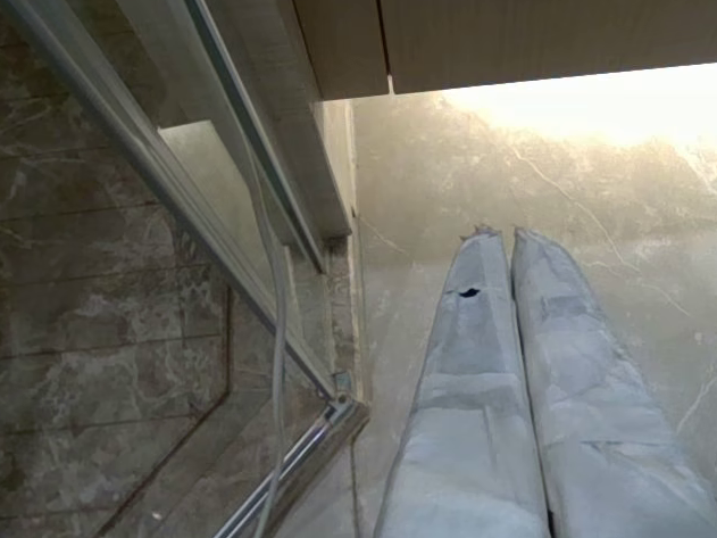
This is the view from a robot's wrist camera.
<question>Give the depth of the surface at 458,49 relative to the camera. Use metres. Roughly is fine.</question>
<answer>0.58 metres, roughly.</answer>
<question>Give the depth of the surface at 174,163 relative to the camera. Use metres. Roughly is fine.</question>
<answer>0.32 metres, roughly.</answer>
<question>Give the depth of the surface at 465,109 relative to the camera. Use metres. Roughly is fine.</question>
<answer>0.85 metres, roughly.</answer>
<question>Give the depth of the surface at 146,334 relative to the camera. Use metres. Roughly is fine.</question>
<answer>0.76 metres, roughly.</answer>
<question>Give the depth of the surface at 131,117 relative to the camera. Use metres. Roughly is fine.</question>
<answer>0.29 metres, roughly.</answer>
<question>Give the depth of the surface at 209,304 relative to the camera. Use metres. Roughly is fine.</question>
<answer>0.78 metres, roughly.</answer>
